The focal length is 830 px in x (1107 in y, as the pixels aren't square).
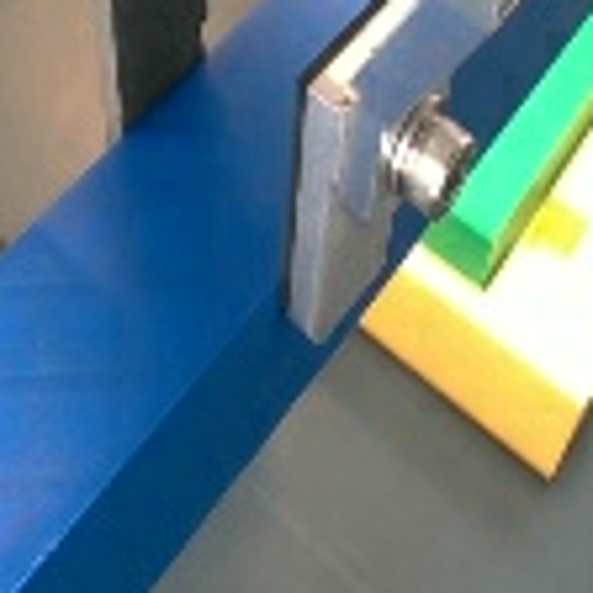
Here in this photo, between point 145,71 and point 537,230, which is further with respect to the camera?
point 537,230

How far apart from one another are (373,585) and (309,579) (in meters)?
0.030

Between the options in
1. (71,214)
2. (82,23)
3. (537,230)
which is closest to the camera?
(71,214)

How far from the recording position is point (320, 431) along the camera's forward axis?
42.9 cm

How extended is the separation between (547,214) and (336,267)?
1.096 feet

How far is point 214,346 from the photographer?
0.126 m

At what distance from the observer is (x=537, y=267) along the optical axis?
1.373 feet

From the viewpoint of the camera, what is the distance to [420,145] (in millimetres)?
112

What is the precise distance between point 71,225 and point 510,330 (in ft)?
0.978

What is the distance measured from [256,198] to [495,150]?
0.298 m

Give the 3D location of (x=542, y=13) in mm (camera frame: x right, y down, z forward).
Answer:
(50, -44, 182)

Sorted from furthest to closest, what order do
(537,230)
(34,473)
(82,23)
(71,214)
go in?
(82,23) → (537,230) → (71,214) → (34,473)

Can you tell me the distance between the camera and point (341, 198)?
115 mm

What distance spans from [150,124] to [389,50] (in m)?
0.050

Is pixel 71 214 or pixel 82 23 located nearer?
pixel 71 214

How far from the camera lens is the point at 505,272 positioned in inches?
16.36

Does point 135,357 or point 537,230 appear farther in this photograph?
point 537,230

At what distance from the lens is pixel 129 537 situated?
0.124 meters

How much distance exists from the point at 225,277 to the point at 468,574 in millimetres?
299

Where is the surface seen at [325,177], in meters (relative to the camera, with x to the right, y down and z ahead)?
(0.004, -0.012, 0.113)

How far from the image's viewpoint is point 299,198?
0.120 meters

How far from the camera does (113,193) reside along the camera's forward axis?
0.137 m

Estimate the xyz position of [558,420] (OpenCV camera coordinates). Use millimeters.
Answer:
(119, 44, 395)
